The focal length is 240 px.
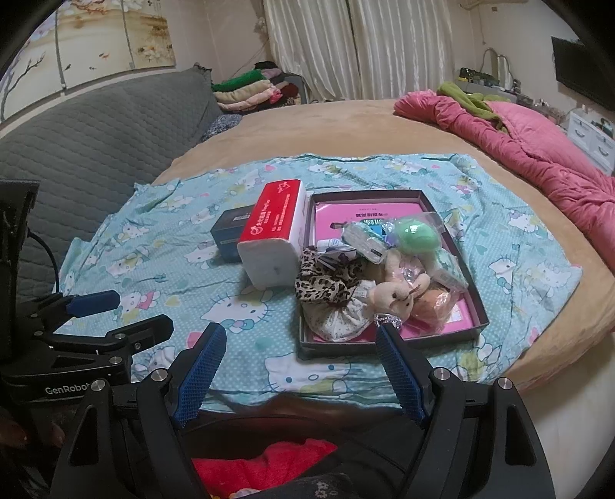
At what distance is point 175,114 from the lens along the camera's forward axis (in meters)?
1.051

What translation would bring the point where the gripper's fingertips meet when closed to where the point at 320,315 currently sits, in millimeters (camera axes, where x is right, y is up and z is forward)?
(19, -24, 138)

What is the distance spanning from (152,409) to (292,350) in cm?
22.2

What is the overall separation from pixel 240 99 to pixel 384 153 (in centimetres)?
159.4

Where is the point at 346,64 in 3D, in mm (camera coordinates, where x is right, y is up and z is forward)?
(500, 2286, 1995)

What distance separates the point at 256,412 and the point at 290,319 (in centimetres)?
13.0

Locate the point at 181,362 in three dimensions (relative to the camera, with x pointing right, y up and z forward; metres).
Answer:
(-0.050, -0.041, 0.082)

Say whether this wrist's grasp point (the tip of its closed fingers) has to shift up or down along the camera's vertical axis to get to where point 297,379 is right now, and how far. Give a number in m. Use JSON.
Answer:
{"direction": "down", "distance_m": 0.091}

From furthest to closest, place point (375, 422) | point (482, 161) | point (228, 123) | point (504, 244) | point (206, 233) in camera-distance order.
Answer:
point (228, 123) > point (482, 161) > point (206, 233) > point (504, 244) > point (375, 422)

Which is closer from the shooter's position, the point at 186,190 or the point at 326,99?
the point at 186,190

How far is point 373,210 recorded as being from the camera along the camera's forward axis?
1.415 ft

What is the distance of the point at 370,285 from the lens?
0.859 feet

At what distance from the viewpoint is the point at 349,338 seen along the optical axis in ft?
0.812

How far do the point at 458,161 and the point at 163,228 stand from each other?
33.25 inches

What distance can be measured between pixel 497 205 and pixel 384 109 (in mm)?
1149

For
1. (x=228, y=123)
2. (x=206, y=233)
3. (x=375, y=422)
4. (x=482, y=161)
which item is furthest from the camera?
(x=228, y=123)

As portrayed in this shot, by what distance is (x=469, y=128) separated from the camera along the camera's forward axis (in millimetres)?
642

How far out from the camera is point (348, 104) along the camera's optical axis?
4.434 feet

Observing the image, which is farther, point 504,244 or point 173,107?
point 173,107

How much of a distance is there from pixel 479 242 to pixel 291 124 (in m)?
1.045

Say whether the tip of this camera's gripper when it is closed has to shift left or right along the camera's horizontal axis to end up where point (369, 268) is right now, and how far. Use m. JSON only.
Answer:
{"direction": "right", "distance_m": 0.077}

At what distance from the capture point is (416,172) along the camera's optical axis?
1.760 feet

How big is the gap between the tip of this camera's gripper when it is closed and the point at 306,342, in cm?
11.9

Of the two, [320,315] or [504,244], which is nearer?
[320,315]

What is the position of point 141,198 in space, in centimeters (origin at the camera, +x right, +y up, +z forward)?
(-57.7, 22.9, 68.4)

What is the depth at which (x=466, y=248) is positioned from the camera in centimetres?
32.2

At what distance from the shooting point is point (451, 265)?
0.251m
